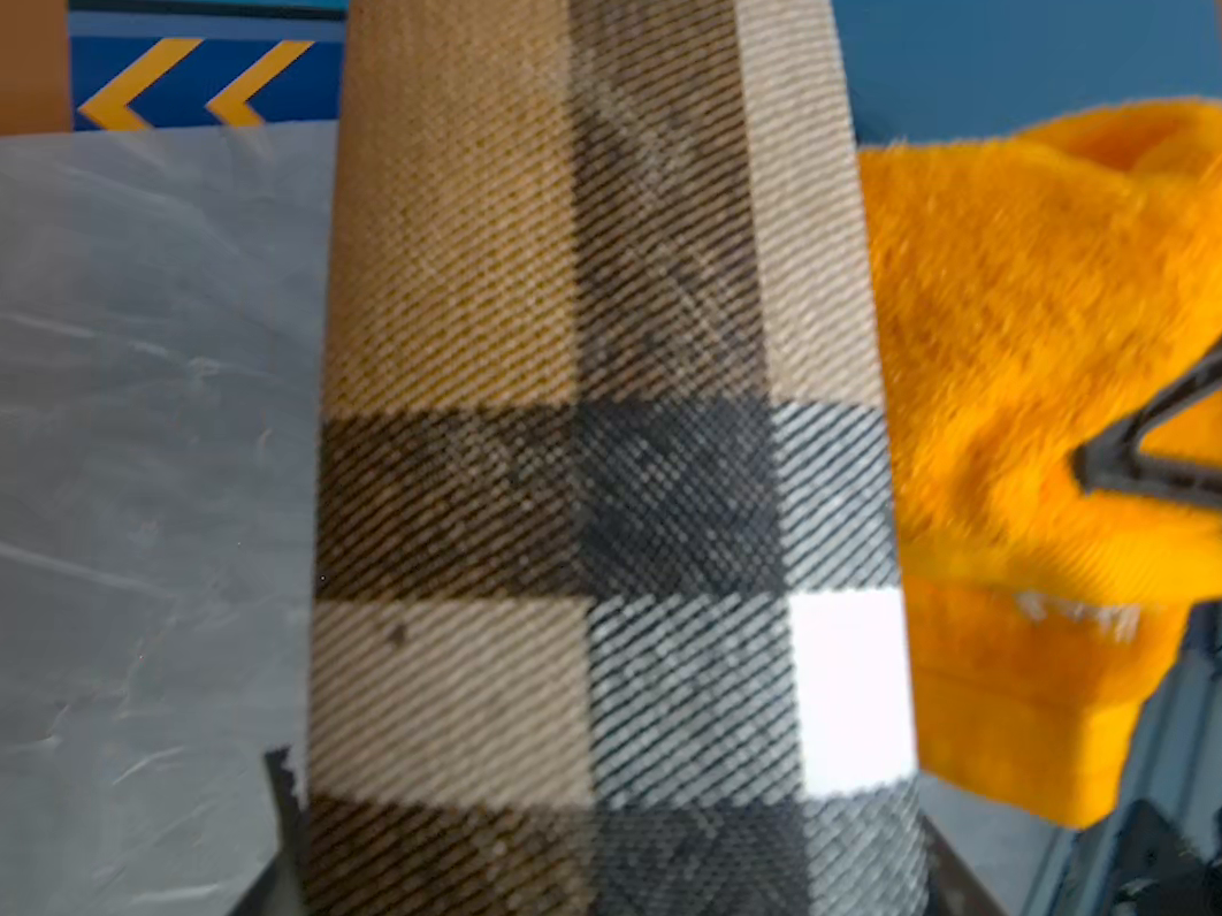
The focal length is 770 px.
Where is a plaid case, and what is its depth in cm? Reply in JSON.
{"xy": [616, 857], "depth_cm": 6.3}
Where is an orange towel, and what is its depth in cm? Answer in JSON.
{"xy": [1069, 249], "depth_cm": 15.9}
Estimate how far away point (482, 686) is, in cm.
6.6
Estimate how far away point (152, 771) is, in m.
0.314
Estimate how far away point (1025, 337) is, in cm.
16.1
